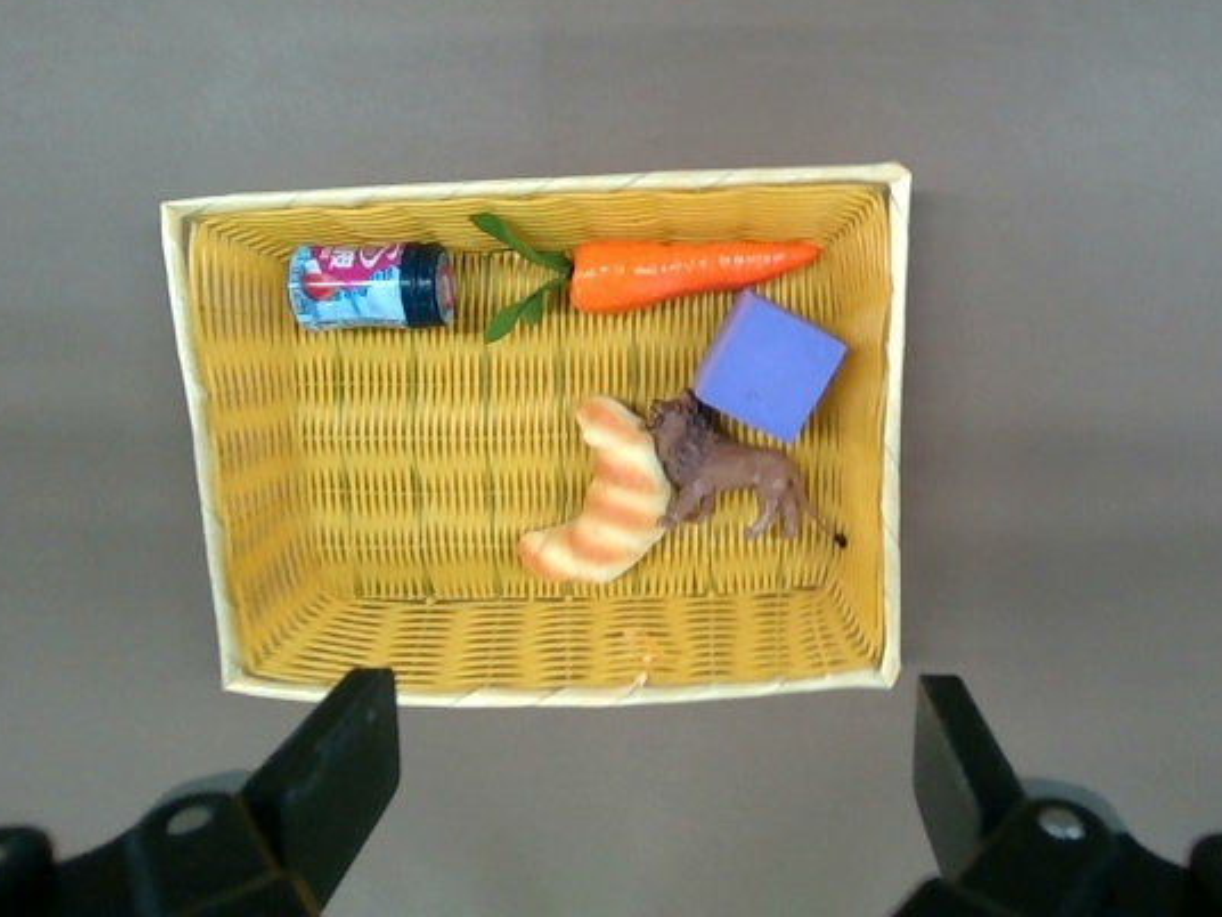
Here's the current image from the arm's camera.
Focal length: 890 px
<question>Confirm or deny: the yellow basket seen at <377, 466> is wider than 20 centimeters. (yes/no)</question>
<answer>Yes</answer>
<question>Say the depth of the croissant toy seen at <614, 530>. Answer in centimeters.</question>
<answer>Roughly 51.3 centimeters</answer>
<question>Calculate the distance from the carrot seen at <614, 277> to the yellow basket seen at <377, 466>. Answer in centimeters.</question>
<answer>Roughly 19.4 centimeters</answer>
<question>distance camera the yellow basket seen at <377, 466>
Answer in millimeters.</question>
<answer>Roughly 540 millimeters</answer>
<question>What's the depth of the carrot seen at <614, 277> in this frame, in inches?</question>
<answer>Roughly 19.4 inches</answer>
